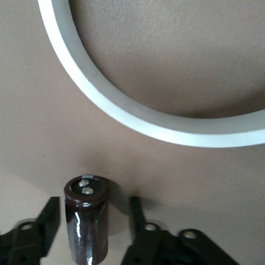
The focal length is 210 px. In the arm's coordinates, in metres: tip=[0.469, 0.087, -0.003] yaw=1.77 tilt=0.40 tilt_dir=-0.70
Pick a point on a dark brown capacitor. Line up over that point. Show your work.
Dark brown capacitor: pixel (87, 220)
Spot straight below the gripper: (93, 215)
Offset right in the picture ≈ 0.007 m, ignoring height (the point only appears left of the landing spot because of the viewpoint)
Offset up in the picture ≈ 0.017 m, ignoring height (the point only appears below the landing spot because of the viewpoint)
Picture right, in the arm's axes = (cos(yaw), sin(yaw)) = (cos(1.77), sin(1.77)) = (-0.198, 0.980)
Picture up, in the arm's axes = (-sin(yaw), cos(yaw)) = (-0.980, -0.198)
Move = offset right × picture right + offset up × picture up = 0.007 × (-0.198, 0.980) + 0.017 × (-0.980, -0.198) = (-0.018, 0.003) m
New position = tip + move = (0.469, 0.087) + (-0.018, 0.003) = (0.451, 0.090) m
Length of the move = √((-0.018)² + 0.003²) = 0.018 m
Already lined up (within 0.02 m)? 0.018 < 0.02, so yes
